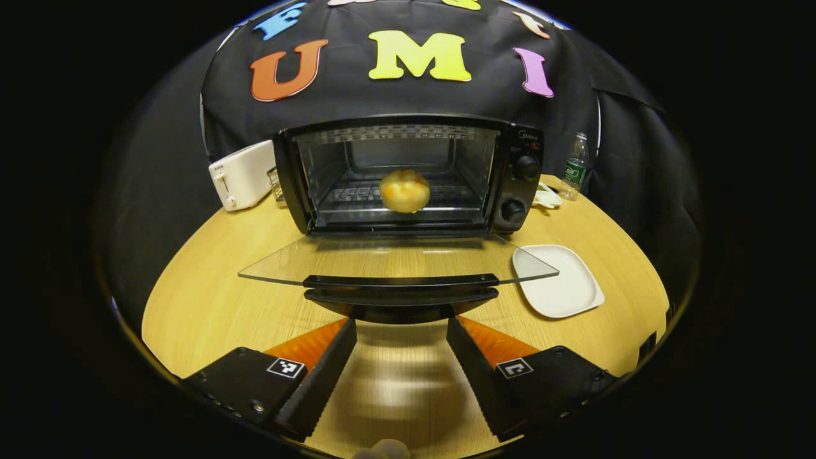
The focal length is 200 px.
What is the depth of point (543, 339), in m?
0.15
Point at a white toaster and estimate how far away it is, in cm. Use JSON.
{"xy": [239, 171], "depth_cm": 30.9}
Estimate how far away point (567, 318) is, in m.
0.17
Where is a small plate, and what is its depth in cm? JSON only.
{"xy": [565, 294], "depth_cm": 19.1}
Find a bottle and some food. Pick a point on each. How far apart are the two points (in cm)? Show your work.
Bottle: pixel (574, 189), depth ~ 37.1 cm
Food: pixel (403, 185), depth ~ 23.0 cm
Offset in the image plane ~ 43.3 cm
Depth offset = 37.1 - 23.0 = 14.1 cm
Total distance = sqrt(offset in the image plane**2 + depth offset**2) = sqrt(43.3**2 + 14.1**2) = 45.5 cm
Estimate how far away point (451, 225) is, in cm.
26.4
